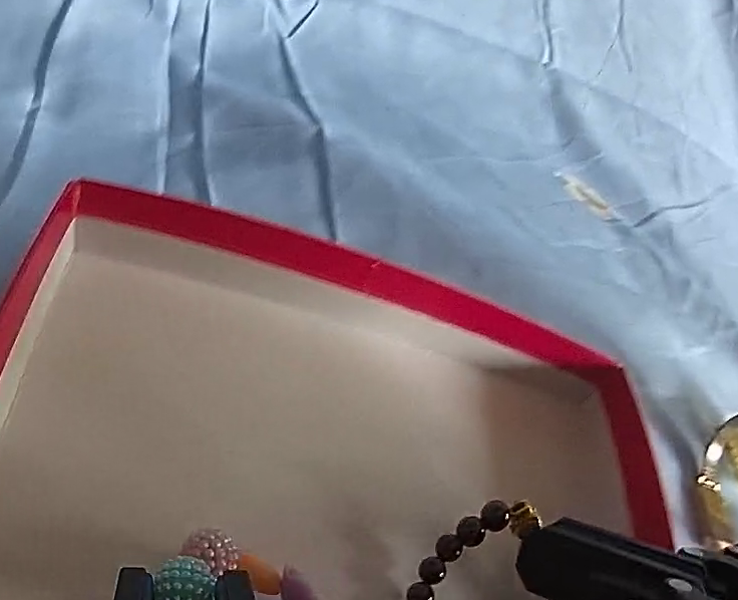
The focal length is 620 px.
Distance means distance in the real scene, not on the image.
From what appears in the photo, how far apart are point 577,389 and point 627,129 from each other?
302 mm

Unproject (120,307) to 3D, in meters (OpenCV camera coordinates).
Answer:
(-0.073, 0.001, 0.173)

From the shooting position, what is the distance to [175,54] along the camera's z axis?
31.5 cm

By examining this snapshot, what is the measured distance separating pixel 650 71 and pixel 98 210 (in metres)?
0.47

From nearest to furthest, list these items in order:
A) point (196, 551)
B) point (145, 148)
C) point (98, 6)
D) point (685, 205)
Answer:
point (196, 551) → point (145, 148) → point (98, 6) → point (685, 205)

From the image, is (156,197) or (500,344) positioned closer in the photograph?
(156,197)

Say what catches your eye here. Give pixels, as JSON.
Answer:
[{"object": "multicolour bead bracelet", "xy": [210, 576]}]

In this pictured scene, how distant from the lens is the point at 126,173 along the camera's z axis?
25.3 cm

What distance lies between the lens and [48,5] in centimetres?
27.8

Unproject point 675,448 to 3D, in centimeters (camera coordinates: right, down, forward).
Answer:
(14.8, 5.8, 26.1)

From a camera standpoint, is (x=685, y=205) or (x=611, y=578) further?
(x=685, y=205)

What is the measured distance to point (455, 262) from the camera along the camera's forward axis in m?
0.27

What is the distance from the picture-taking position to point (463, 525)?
16.7 centimetres

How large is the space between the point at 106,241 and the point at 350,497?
4.19 inches

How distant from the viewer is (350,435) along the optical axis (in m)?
0.18

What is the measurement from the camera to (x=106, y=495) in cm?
13.2

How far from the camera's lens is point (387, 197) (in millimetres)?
279

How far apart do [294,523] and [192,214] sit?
0.313 ft
